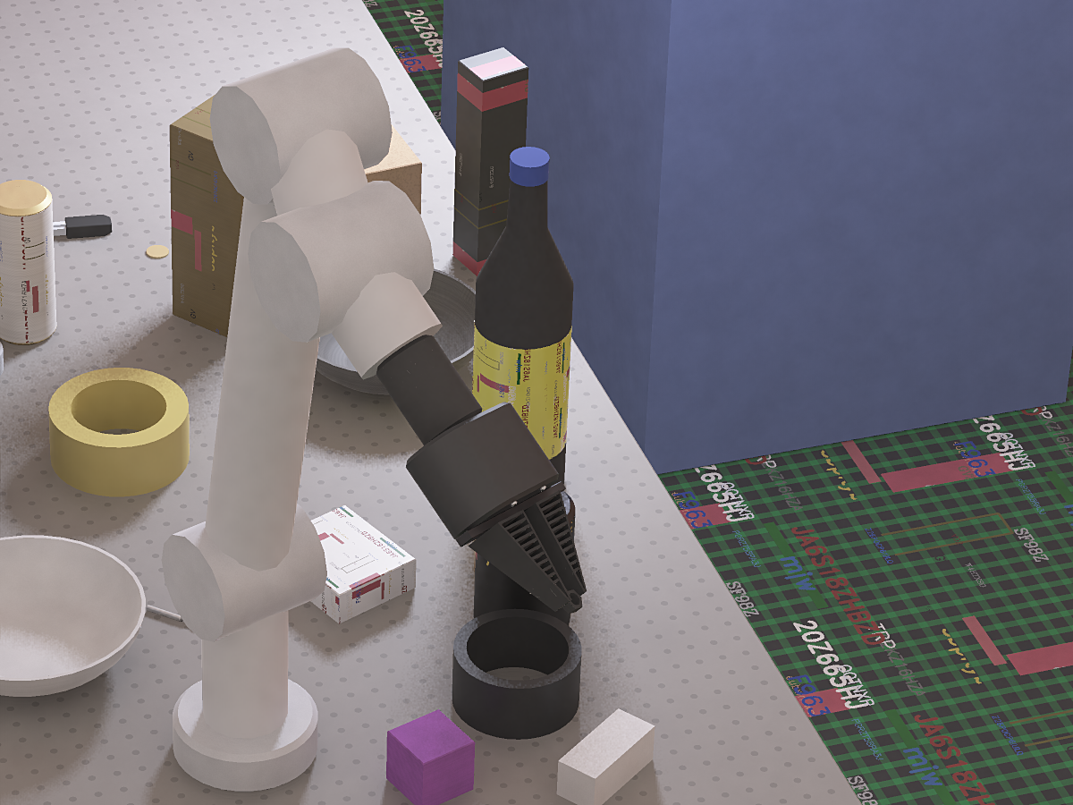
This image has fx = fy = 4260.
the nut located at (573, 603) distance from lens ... 2.68 m.
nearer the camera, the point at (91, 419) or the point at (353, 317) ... The point at (353, 317).
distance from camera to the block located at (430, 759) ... 3.05 m.
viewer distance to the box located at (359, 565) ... 3.26 m.
